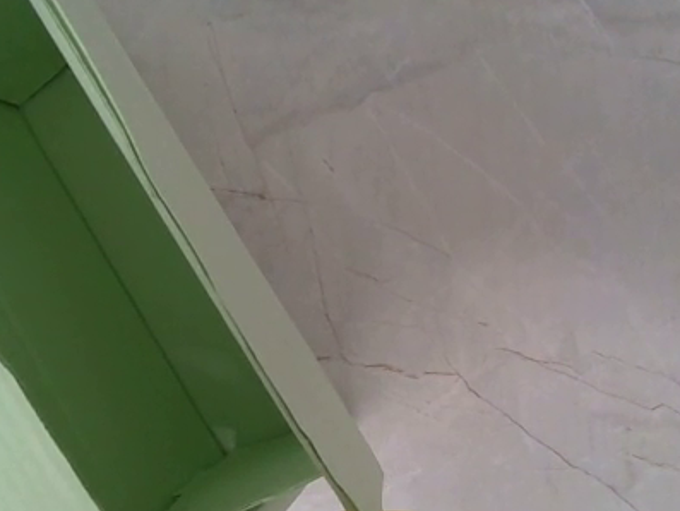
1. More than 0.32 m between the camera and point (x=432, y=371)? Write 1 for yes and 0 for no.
0
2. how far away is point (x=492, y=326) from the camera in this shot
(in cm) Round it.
20 cm
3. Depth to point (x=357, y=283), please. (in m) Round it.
0.21 m
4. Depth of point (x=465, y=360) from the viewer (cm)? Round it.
21 cm
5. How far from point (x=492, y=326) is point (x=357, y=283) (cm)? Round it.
4 cm
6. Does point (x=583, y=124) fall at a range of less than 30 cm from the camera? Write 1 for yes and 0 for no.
1
